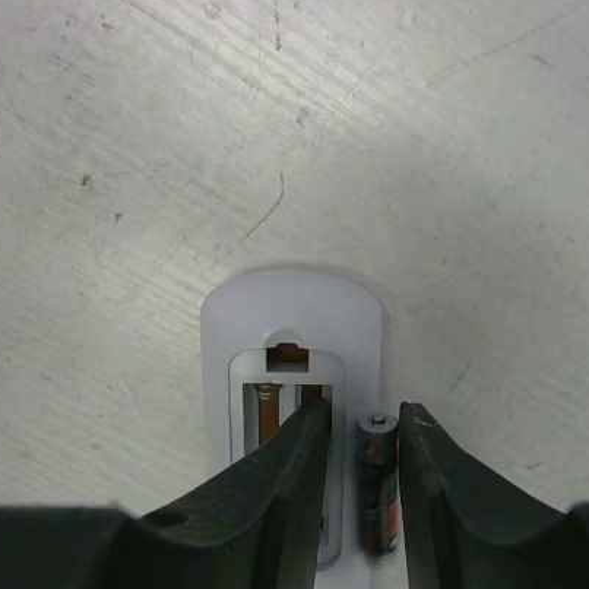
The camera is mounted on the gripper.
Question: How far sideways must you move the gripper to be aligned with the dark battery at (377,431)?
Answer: right: 0.4 centimeters

